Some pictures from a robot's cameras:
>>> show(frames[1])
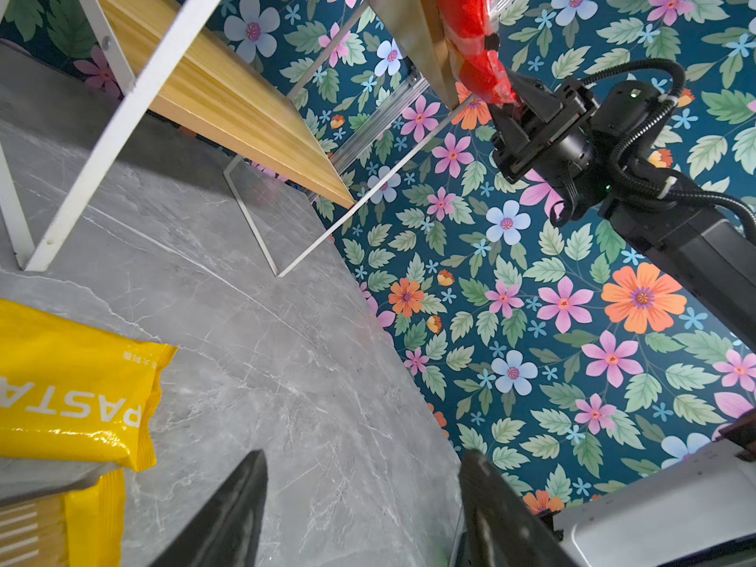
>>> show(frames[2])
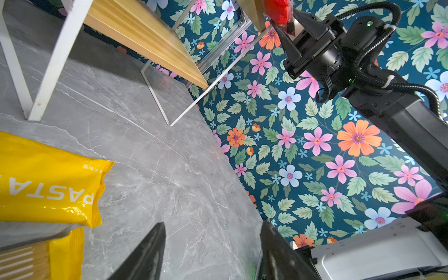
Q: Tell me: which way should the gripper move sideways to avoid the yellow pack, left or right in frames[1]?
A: Right
